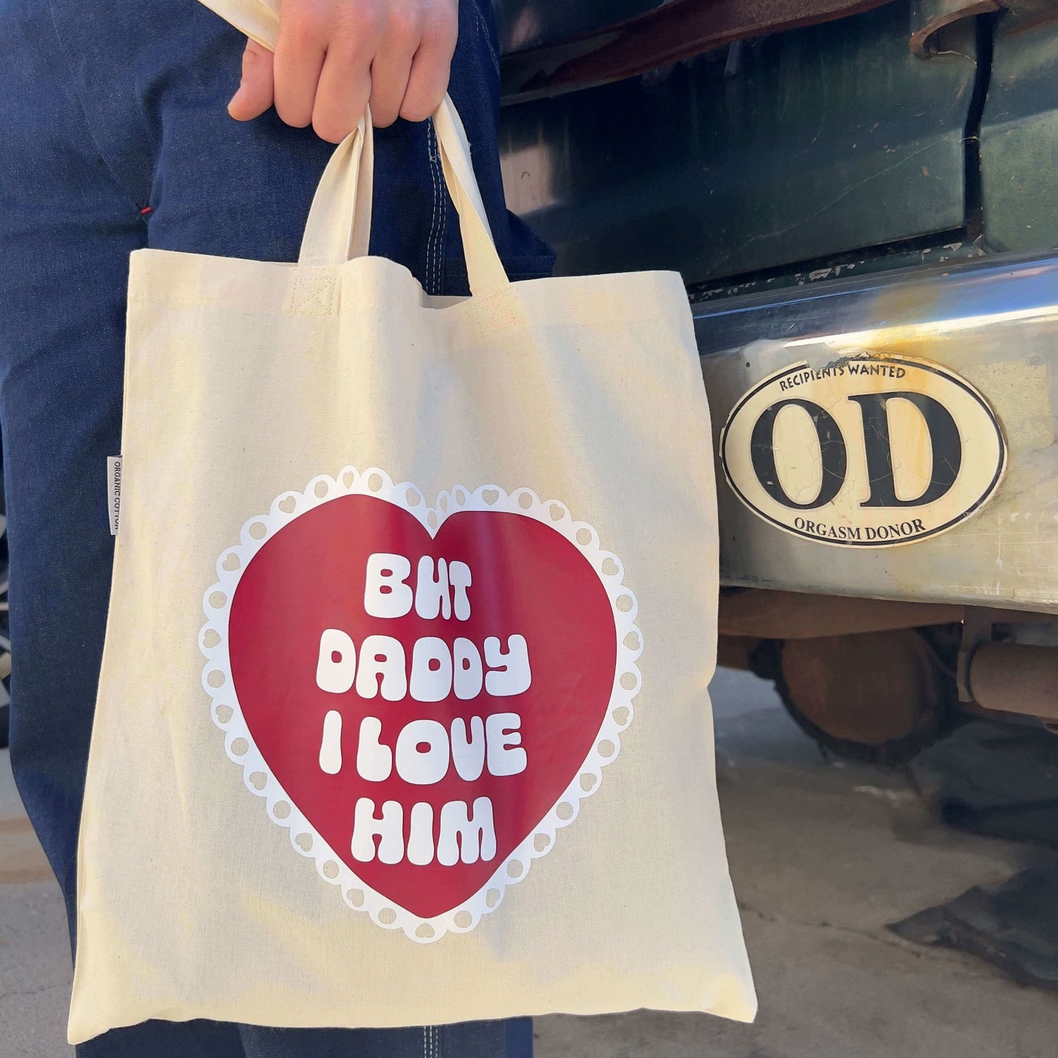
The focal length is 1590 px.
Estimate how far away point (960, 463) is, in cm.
86.0
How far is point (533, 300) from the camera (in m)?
0.875
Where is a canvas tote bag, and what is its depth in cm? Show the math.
Location: (406, 646)
Opposite edges: (400, 1020), (444, 106)
Span in the image = √((444 - 400)² + (1020 - 106)²) = 915 px
Actual span ≈ 48.5 cm
Depth = focal length · actual span / span in the image = 1590 · 48.5 / 915 = 84.3 cm
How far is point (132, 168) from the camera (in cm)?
91.8
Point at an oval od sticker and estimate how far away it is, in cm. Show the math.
Location: (865, 449)
Opposite edges: (720, 449), (1004, 449)
Span in the image = 1004 - 720 = 284 px
Actual span ≈ 15.9 cm
Depth = focal length · actual span / span in the image = 1590 · 15.9 / 284 = 89.0 cm
